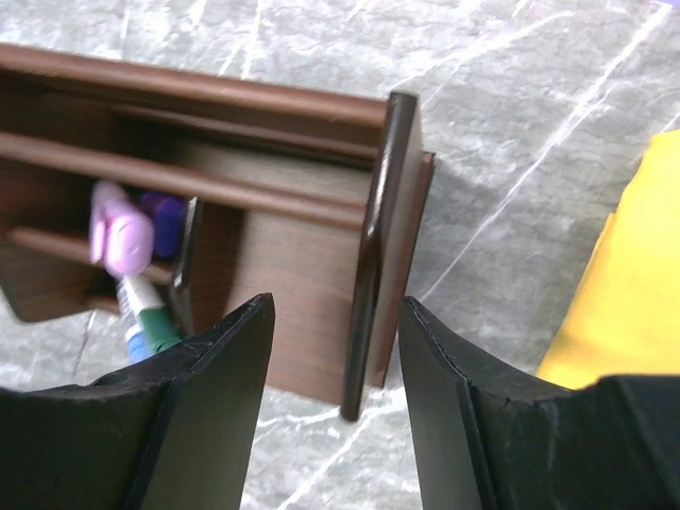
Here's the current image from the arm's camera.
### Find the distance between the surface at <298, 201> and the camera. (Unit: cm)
approx. 14.2 cm

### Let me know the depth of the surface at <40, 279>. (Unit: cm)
approx. 21.7 cm

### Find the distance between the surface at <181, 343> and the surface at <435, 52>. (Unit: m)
approx. 0.234 m

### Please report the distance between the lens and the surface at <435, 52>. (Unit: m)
approx. 0.256 m

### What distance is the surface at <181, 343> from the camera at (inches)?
approx. 3.8 in

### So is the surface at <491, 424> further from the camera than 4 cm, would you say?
yep

